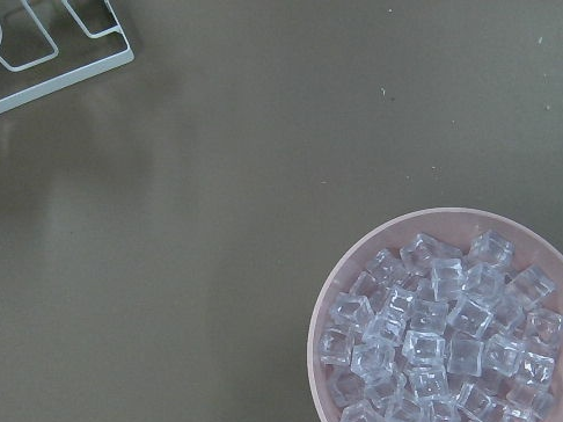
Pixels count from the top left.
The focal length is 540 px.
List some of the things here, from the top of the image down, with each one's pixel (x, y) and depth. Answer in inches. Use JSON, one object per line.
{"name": "clear ice cube", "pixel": [491, 248], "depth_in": 15.1}
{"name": "clear ice cube", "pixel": [447, 275], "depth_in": 15.2}
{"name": "clear ice cube", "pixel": [531, 285], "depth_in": 15.1}
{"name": "clear ice cube", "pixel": [355, 313], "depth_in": 15.1}
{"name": "clear ice cube", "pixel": [426, 317], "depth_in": 15.2}
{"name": "clear ice cube", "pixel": [469, 318], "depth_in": 15.1}
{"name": "clear ice cube", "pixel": [335, 343], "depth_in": 14.9}
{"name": "clear ice cube", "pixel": [419, 348], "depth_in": 15.0}
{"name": "clear ice cube", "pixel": [465, 354], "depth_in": 15.0}
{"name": "clear ice cube", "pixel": [503, 354], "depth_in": 15.0}
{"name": "clear ice cube", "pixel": [372, 361], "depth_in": 14.9}
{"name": "clear ice cube", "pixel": [430, 383], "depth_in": 15.0}
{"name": "clear ice cube", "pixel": [345, 388], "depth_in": 15.0}
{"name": "clear ice cube", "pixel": [523, 394], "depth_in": 15.1}

